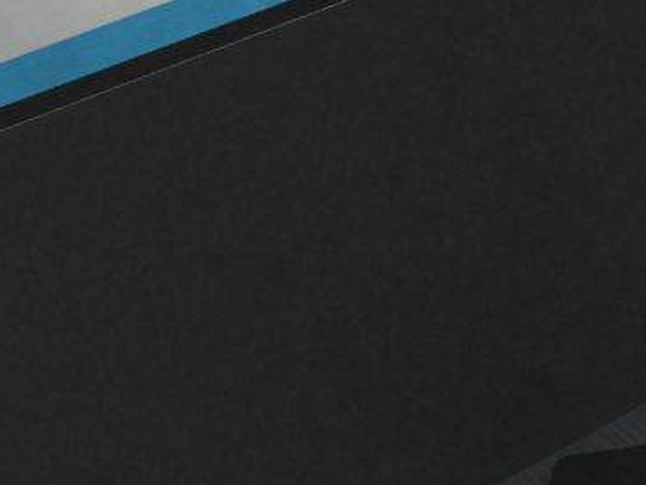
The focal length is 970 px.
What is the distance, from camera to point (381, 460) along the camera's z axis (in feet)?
1.343

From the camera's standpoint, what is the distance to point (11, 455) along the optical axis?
1.156ft

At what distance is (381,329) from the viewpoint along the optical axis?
40.1 centimetres

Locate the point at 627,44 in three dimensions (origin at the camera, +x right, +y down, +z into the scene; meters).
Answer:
(0.132, -0.085, 0.427)

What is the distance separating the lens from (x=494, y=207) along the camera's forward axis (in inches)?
16.28

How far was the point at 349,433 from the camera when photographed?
1.319 feet

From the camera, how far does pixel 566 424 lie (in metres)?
0.442

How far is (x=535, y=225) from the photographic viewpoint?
0.422 meters

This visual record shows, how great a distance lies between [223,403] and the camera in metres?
0.380

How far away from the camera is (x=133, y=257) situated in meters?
0.360
